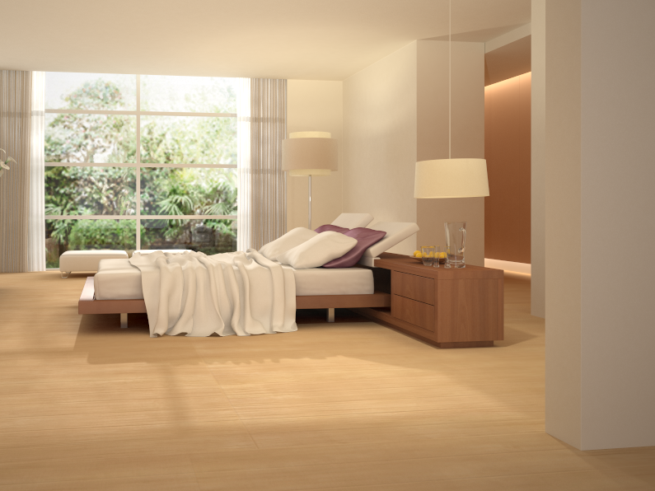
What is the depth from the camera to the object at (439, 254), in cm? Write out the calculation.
Edges: (412, 254), (445, 254)
Physical size parallel to the image plane ≈ 25.9 cm
Size in the image = 445 - 412 = 33 px
Focal length ≈ 730 px
Depth = focal length × physical size / size in the image = 730 × 25.9 / 33 = 572.9 cm
